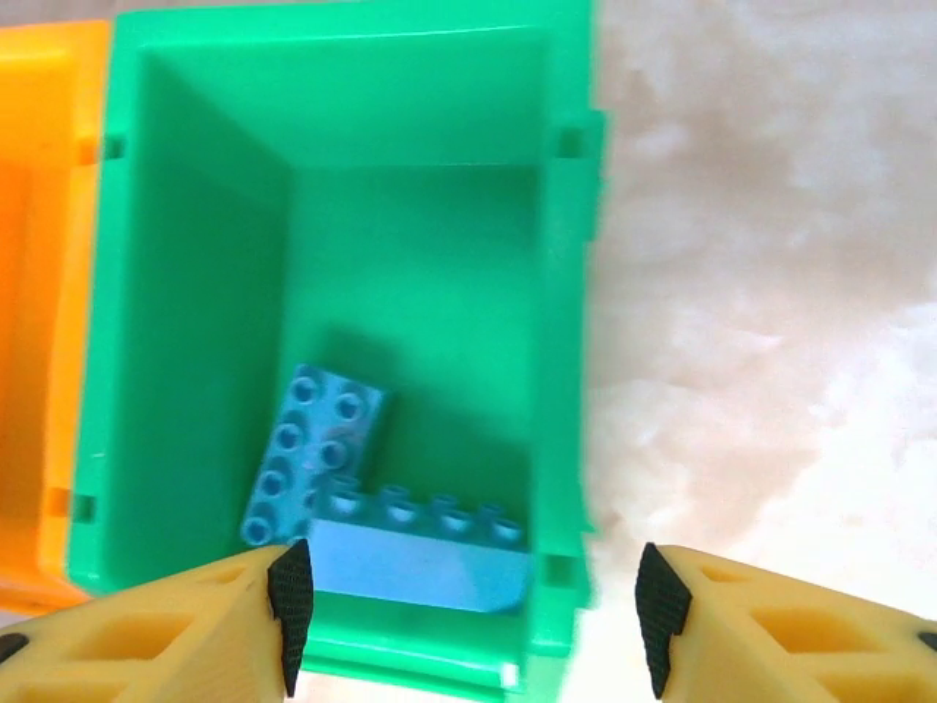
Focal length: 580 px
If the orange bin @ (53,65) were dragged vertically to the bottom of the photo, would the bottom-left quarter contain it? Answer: Yes.
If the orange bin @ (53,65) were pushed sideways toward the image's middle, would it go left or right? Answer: Right.
